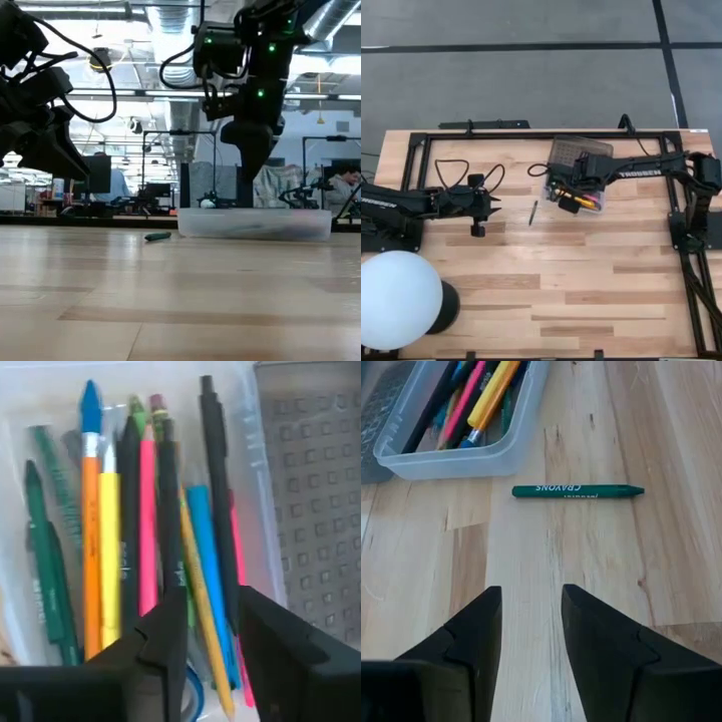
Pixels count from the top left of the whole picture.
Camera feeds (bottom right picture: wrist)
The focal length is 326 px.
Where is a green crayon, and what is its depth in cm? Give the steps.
Location: (577, 490)
Endpoints: (512, 491), (644, 491)
Apparent span = 644 − 512 = 132 px
Physical span ≈ 8.8 cm
Distance = focal length × physical span ÷ apparent span = 326 × 8.8 ÷ 132 = 21.7 cm
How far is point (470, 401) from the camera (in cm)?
27.2
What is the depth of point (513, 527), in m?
0.23
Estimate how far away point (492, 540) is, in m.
0.23
